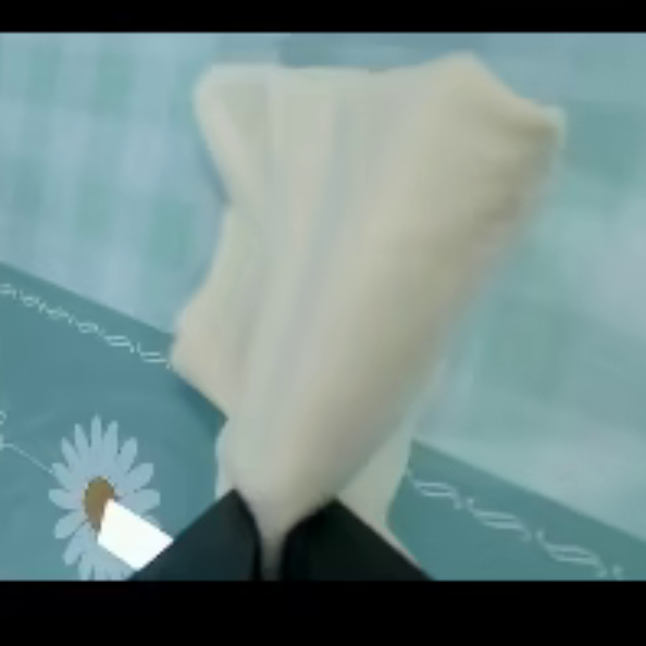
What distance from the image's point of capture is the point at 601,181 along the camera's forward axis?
31.6 cm

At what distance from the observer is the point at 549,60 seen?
0.322m

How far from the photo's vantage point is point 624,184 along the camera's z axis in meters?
0.312

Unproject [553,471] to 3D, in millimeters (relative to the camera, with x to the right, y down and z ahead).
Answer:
(100, 65, 333)

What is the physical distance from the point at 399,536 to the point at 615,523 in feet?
0.321

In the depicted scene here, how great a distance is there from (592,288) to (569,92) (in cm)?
8.1

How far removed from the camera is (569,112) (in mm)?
320

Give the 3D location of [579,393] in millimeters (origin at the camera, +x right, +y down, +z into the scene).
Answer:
(109, 30, 327)

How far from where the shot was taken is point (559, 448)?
1.089 feet

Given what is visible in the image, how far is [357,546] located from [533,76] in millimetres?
247

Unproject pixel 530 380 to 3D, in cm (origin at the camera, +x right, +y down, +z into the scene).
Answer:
(9.1, 2.5, 33.7)

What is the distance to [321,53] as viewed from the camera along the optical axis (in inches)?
15.00

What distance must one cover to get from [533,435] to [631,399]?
0.043m

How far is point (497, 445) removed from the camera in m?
0.346

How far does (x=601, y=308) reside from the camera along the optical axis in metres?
0.320

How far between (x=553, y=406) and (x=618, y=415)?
0.026 metres

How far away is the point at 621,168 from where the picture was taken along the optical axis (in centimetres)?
31.2

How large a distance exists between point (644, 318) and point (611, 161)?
0.065 metres
